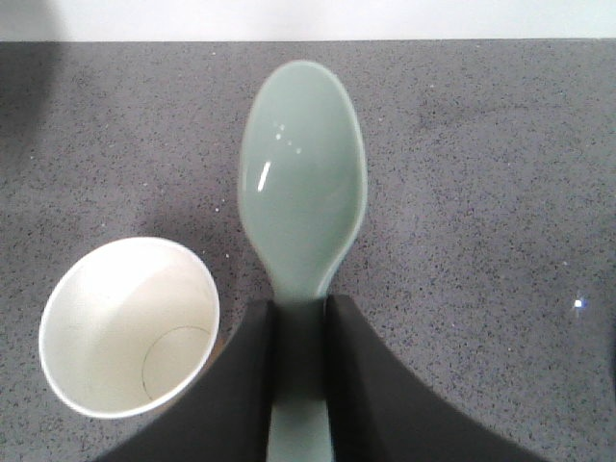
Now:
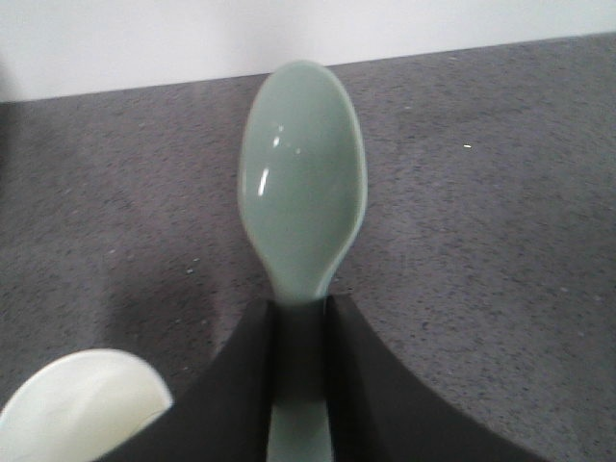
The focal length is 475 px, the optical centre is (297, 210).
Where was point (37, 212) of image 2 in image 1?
[75, 143]
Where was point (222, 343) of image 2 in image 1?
[242, 275]
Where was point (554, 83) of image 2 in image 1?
[571, 78]
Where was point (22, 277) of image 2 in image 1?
[57, 200]
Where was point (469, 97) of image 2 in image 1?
[490, 82]
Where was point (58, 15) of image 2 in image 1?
out of view
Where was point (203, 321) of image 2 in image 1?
[226, 254]
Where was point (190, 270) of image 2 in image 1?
[217, 209]
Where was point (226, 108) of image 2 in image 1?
[262, 68]
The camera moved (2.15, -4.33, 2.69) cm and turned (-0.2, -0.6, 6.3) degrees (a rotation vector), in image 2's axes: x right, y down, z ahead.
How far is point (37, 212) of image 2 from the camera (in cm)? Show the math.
Same point in image 1: (75, 143)
Lens distortion: small
Without the rotation = (75, 143) rotated by (0.2, 0.6, -6.3) degrees = (75, 166)
Disparity in y = 166 − 212 = -46 px
Pixels from centre = 166 − 210 = -44 px
Depth = (focal length × move down − pixels from centre × move ahead) ÷ disparity = (475 × (-4.33) − (-44) × 2.69) ÷ (-46) = (-2056.75 − (-118.36)) ÷ (-46) = -1938.39 ÷ (-46) = 42.1 cm
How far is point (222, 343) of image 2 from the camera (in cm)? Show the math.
Same point in image 1: (242, 275)
Lens distortion: small
Without the rotation = (242, 275) rotated by (0.2, 0.6, -6.3) degrees = (254, 279)
Disparity in y = 279 − 343 = -64 px
Pixels from centre = 279 − 210 = 69 px
Depth = (focal length × move down − pixels from centre × move ahead) ÷ disparity = (475 × (-4.33) − 69 × 2.69) ÷ (-64) = (-2056.75 − 185.61) ÷ (-64) = -2242.36 ÷ (-64) = 35.0 cm
